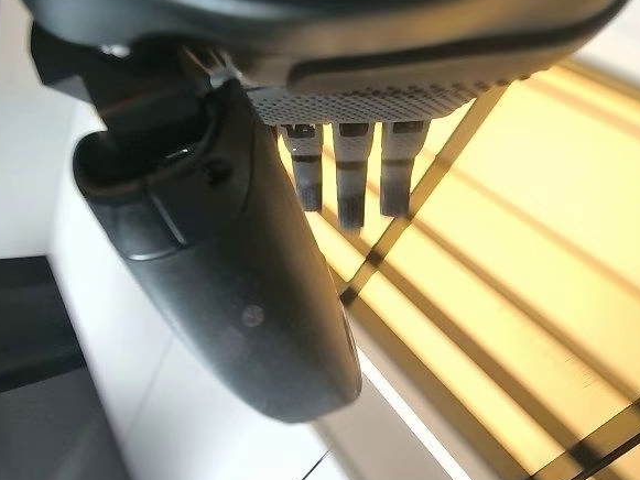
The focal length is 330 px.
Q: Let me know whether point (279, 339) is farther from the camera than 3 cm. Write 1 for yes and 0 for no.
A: 1
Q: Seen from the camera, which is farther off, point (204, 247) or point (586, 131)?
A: Point (586, 131)
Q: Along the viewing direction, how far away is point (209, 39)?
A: Approx. 6.2 cm
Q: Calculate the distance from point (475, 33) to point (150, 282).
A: Approx. 8.0 cm
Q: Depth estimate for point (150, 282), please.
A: Approx. 6.9 cm
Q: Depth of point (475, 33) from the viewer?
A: Approx. 6.3 cm
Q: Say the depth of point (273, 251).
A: Approx. 6.7 cm
